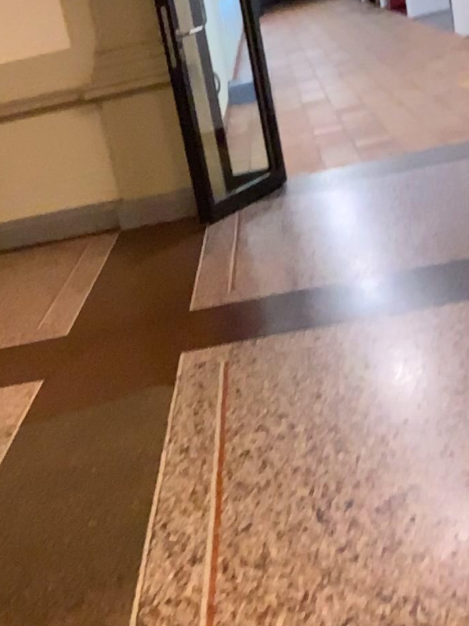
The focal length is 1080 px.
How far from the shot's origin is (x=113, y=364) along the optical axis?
4.24 meters

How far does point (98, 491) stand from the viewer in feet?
10.3

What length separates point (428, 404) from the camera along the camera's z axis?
3306 mm

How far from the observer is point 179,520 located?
2.85 metres

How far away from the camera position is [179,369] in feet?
13.1

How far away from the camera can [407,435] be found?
3.13 metres
